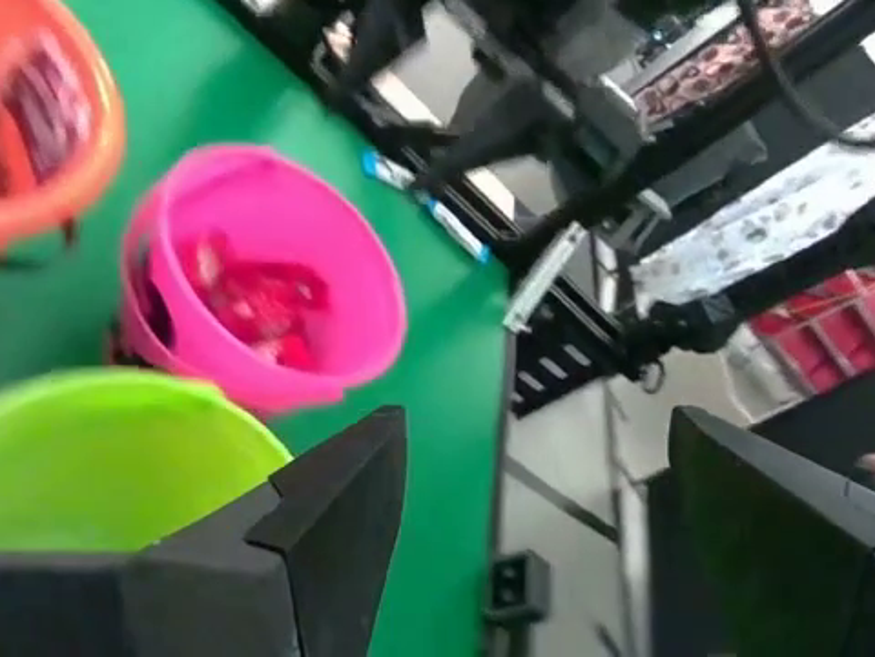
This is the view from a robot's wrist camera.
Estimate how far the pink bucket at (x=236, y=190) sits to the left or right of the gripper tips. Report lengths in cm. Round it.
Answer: 16 cm left
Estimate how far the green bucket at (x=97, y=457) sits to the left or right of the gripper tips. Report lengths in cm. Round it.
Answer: 18 cm left
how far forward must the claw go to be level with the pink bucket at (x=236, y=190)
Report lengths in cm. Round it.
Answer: ~26 cm
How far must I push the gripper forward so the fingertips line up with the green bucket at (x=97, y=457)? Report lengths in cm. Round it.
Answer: ~12 cm
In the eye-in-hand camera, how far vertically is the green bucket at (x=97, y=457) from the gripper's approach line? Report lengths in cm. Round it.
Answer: 8 cm down
